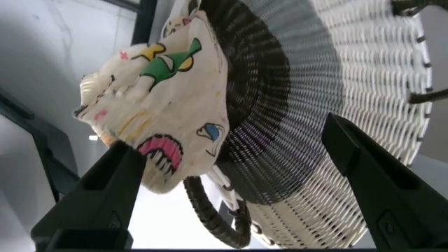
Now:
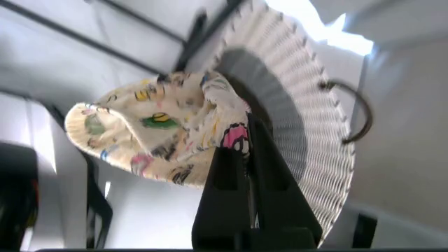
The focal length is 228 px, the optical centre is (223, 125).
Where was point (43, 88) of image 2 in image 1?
out of view
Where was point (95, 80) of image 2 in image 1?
[24, 24]
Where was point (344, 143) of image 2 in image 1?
[412, 101]
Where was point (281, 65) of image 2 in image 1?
out of view
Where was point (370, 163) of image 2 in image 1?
hidden
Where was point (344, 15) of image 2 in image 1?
out of view
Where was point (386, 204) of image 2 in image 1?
hidden
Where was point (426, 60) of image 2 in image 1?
out of view
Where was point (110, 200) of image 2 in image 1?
hidden
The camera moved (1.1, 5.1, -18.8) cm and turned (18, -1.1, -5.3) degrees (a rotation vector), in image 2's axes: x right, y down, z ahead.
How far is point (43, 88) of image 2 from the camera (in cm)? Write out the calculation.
Same point in image 1: out of view, so can't triangulate
Estimated depth ≈ 65.5 cm
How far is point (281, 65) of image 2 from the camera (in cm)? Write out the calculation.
Same point in image 1: out of view, so can't triangulate
Estimated depth ≈ 54.3 cm
